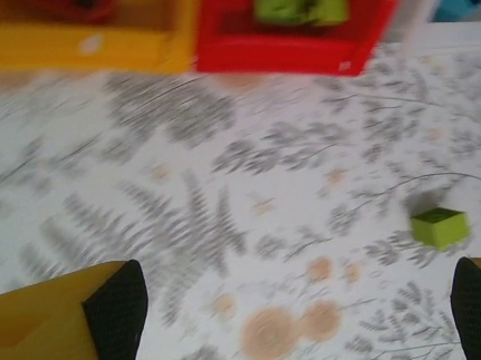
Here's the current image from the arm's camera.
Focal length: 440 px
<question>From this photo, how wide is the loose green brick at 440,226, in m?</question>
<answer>0.04</answer>
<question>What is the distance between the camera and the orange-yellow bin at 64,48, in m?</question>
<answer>0.24</answer>
